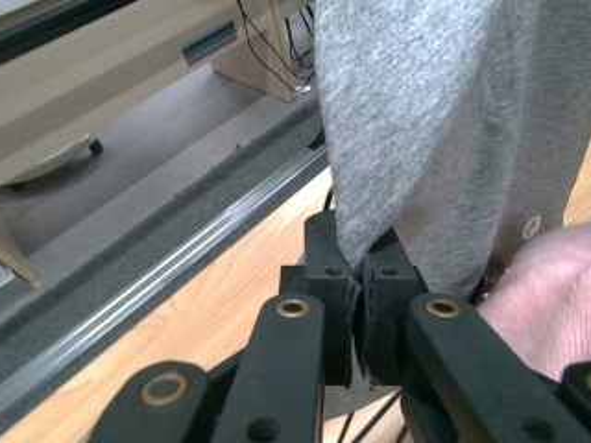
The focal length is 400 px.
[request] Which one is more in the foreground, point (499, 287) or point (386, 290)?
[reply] Point (386, 290)
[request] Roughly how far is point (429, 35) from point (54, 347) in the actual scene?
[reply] Roughly 1273 mm
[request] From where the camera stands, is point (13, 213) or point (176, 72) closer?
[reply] Point (176, 72)
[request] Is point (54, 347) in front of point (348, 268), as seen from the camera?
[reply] No
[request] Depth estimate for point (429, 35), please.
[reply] Roughly 79 mm
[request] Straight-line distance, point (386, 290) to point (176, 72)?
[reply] Roughly 1364 mm
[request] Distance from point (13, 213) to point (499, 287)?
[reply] Roughly 1769 mm
